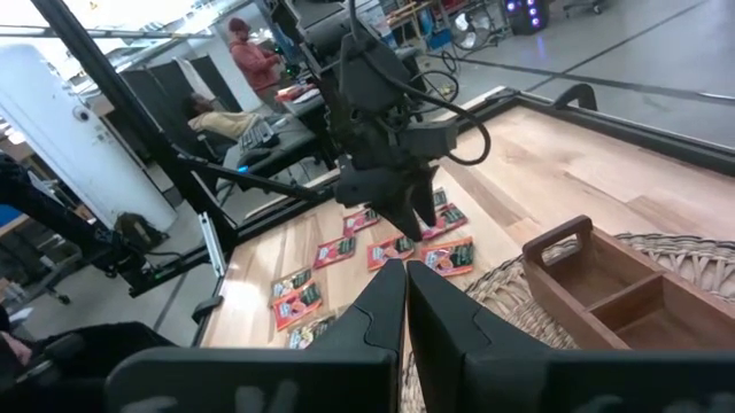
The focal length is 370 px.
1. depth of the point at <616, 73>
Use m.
2.709 m
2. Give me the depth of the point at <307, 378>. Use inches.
1.4 in
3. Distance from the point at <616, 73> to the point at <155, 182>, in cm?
470.3 cm
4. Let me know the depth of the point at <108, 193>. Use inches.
151.8 in
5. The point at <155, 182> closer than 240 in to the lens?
yep
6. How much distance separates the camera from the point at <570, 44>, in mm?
3650 mm
